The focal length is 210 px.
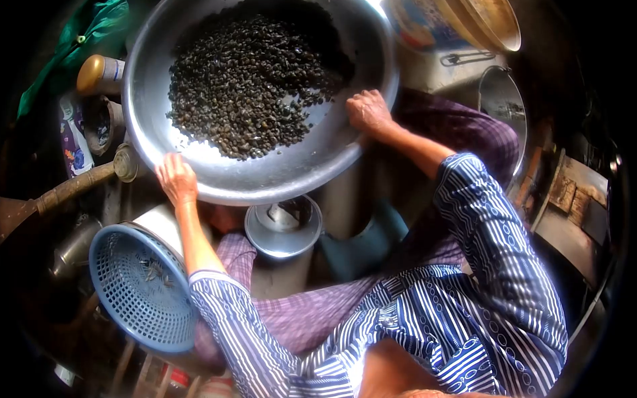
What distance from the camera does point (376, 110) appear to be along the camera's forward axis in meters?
0.376

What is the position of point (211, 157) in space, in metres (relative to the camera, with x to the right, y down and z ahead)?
(-0.290, -0.116, 0.500)

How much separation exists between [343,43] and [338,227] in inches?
22.77

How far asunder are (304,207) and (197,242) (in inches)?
14.65

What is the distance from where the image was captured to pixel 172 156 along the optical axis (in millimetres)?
356

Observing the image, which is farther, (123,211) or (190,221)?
(123,211)

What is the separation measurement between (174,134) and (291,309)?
1.736ft

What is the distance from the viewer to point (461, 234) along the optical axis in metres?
0.228

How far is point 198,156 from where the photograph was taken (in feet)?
1.589

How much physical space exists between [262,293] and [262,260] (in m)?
0.194

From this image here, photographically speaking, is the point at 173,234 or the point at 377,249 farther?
the point at 377,249

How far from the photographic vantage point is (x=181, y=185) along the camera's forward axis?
35.2 centimetres

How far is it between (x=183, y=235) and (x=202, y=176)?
170 millimetres

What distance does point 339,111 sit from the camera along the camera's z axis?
53.3cm

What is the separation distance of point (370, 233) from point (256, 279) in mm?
495

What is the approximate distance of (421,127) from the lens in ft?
1.303

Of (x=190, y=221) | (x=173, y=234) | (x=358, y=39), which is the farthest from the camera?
(x=358, y=39)

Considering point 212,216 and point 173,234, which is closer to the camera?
point 173,234

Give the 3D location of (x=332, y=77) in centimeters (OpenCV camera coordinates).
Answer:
(4.3, -33.9, 50.0)

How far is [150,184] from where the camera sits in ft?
1.689

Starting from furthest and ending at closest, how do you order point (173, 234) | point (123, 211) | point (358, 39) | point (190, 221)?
point (123, 211)
point (358, 39)
point (173, 234)
point (190, 221)

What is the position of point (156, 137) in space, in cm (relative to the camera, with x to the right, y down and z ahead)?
(-38.3, -15.1, 36.1)

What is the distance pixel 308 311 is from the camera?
1.117 ft
